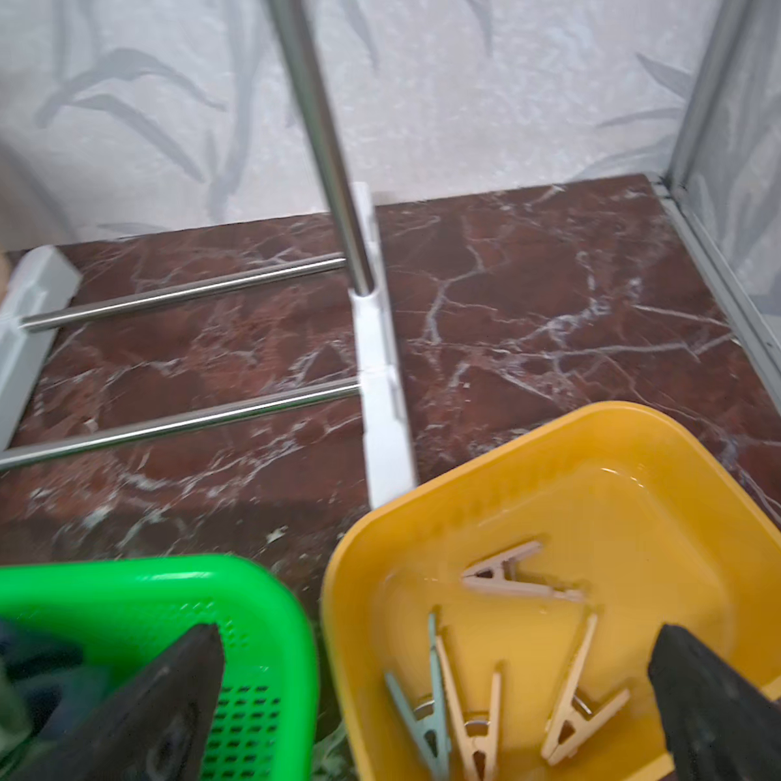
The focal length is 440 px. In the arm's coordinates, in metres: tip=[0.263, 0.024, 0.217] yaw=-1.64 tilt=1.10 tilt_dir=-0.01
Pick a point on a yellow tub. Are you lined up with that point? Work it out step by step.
Yellow tub: pixel (602, 433)
Going straight down, the gripper lands at: (473, 704)
Offset right in the picture ≈ 0.096 m
Offset up in the picture ≈ 0.145 m
Picture right, in the arm's axes = (cos(yaw), sin(yaw)) = (cos(-1.64), sin(-1.64)) = (-0.069, -0.998)
Picture up, in the arm's axes = (-sin(yaw), cos(yaw)) = (0.998, -0.069)
Move = offset right × picture right + offset up × picture up = 0.096 × (-0.069, -0.998) + 0.145 × (0.998, -0.069) = (0.138, -0.106) m
New position = tip + move = (0.263, 0.024) + (0.138, -0.106) = (0.401, -0.082) m
Distance to move = √(0.138² + (-0.106)²) = 0.174 m
Lined up (within 0.02 m)? 0.174 ≥ 0.02, so no
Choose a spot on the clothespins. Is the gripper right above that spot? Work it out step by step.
Clothespins: pixel (503, 585)
Going straight down, the gripper lands at: (473, 704)
Offset right in the picture ≈ 0.022 m
Offset up in the picture ≈ 0.060 m
Picture right, in the arm's axes = (cos(yaw), sin(yaw)) = (cos(-1.64), sin(-1.64)) = (-0.069, -0.998)
Picture up, in the arm's axes = (-sin(yaw), cos(yaw)) = (0.998, -0.069)
Move = offset right × picture right + offset up × picture up = 0.022 × (-0.069, -0.998) + 0.060 × (0.998, -0.069) = (0.058, -0.026) m
New position = tip + move = (0.263, 0.024) + (0.058, -0.026) = (0.321, -0.002) m
Distance to move = √(0.058² + (-0.026)²) = 0.064 m
Lined up (within 0.02 m)? 0.064 ≥ 0.02, so no
